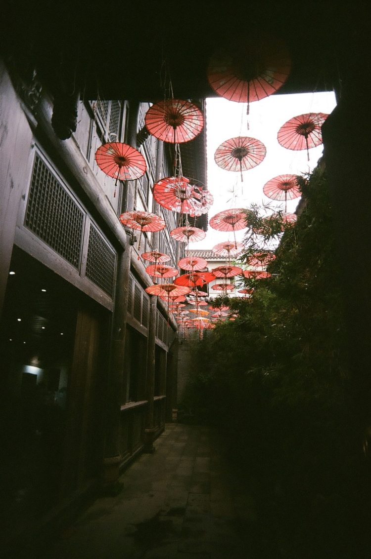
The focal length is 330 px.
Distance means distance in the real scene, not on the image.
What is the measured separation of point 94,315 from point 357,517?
510 centimetres

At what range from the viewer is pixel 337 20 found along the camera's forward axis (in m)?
3.19

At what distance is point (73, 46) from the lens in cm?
357

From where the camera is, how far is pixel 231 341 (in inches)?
345

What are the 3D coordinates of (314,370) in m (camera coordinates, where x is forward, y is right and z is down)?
(4.15, 1.63, 1.15)

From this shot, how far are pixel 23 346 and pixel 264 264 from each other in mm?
13322

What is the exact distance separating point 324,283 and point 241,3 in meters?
3.30

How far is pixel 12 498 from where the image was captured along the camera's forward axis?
5633mm

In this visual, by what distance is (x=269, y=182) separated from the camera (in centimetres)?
652

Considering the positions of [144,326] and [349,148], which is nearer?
[349,148]

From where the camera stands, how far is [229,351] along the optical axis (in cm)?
1020

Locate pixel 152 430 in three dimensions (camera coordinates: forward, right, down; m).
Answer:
(10.28, -1.03, 4.75)

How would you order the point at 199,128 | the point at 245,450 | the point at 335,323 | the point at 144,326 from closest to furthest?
the point at 335,323 → the point at 199,128 → the point at 245,450 → the point at 144,326

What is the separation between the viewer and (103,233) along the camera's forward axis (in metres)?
6.20

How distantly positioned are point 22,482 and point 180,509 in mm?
3310

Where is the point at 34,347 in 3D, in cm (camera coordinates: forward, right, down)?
(1582, -728, 330)

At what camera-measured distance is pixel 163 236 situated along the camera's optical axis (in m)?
14.9

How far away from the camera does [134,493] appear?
254 inches

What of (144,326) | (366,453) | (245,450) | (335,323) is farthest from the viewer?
(144,326)

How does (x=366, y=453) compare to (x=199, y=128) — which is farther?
(x=199, y=128)

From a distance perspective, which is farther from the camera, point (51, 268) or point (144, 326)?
point (144, 326)

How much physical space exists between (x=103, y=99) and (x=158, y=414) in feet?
38.0

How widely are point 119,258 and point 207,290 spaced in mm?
15605
